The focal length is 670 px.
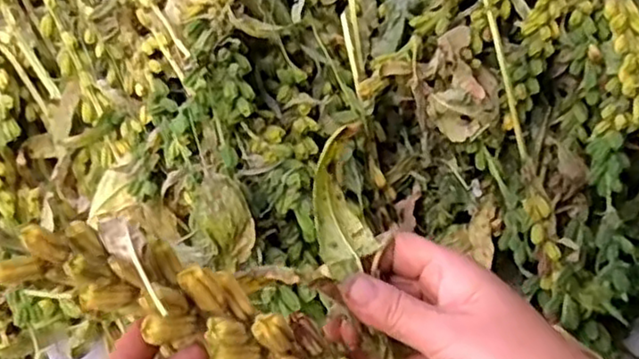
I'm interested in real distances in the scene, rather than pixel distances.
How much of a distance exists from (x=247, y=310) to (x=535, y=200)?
553mm

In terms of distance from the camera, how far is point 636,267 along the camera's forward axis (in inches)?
32.75

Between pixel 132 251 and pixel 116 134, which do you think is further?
pixel 116 134

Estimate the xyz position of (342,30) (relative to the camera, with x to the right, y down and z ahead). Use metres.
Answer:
(0.029, -0.191, 0.862)

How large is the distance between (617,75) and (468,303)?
567 millimetres

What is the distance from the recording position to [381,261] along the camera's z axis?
1.140ft

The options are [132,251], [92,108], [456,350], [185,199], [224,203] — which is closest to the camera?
[132,251]

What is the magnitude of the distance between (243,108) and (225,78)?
39mm

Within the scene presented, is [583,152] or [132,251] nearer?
[132,251]

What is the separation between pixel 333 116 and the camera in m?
0.79

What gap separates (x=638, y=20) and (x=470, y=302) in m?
0.59

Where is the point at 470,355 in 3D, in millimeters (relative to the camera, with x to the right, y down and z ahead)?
(67, 79, 299)

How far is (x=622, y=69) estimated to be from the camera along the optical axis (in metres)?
0.77

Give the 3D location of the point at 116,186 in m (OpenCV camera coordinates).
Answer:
(-0.227, 0.007, 0.750)

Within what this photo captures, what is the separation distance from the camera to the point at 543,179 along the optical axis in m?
0.81

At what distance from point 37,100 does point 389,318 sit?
2.219 ft

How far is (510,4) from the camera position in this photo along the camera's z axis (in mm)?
846

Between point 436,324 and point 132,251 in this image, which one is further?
point 436,324

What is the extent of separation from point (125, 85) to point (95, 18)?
0.317ft

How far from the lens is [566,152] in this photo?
0.77 meters

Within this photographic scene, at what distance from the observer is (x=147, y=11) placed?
79.6 cm

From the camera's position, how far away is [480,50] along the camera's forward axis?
81.8 cm

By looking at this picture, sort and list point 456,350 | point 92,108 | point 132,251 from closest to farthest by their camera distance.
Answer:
point 132,251 → point 456,350 → point 92,108
